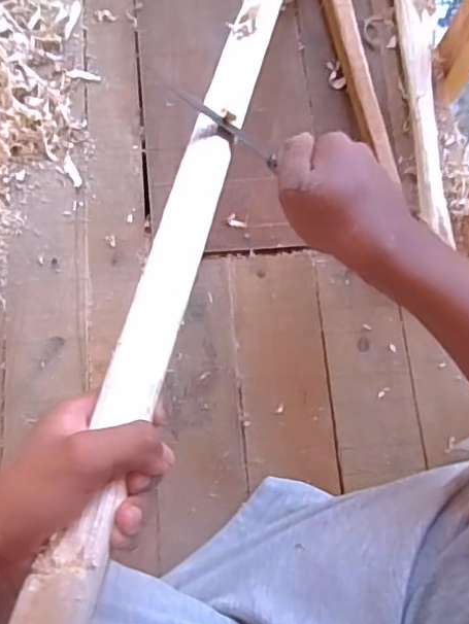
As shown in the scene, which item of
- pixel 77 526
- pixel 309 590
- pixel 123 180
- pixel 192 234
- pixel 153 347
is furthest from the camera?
pixel 123 180

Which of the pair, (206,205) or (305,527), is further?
(305,527)

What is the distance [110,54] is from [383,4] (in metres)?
0.34

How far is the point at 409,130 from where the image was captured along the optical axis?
695mm

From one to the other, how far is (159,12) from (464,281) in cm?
53.1

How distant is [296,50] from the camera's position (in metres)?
0.71

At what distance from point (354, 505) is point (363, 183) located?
24.0 cm

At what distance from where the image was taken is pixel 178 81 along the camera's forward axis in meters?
0.68

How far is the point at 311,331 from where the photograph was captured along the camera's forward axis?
601mm

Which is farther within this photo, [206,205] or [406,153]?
[406,153]

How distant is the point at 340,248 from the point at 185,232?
110 mm

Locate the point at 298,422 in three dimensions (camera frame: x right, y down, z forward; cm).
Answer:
(5.9, 11.0, 57.0)

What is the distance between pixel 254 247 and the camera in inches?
24.62

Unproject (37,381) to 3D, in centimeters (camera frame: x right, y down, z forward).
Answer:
(-19.9, 7.0, 55.6)

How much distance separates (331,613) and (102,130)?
1.751ft

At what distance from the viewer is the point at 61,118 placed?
2.114 ft

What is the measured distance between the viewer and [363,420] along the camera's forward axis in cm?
57.6

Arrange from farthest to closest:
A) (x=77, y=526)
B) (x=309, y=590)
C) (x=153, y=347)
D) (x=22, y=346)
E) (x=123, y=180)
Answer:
(x=123, y=180) → (x=22, y=346) → (x=309, y=590) → (x=153, y=347) → (x=77, y=526)

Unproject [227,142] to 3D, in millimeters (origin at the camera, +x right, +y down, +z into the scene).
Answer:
(-8, -117, 412)

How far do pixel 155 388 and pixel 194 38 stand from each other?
0.53 m

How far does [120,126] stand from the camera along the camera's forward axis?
0.66 m

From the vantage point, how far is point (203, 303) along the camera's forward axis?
594 mm

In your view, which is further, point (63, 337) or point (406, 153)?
point (406, 153)
